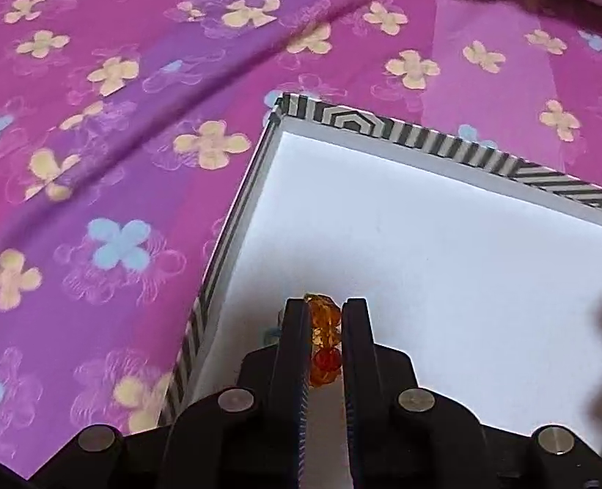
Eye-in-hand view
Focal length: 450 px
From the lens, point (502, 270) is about 25cm away.
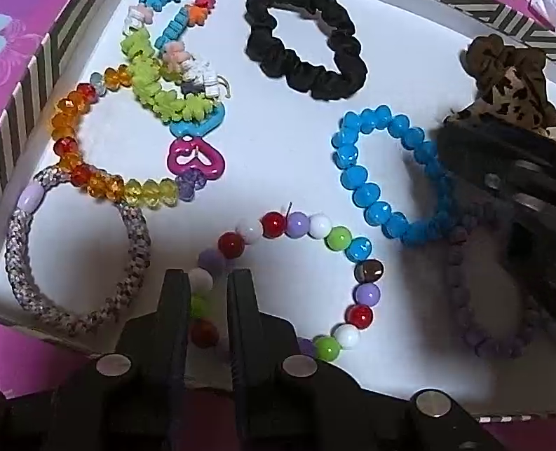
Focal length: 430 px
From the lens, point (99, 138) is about 16cm away.
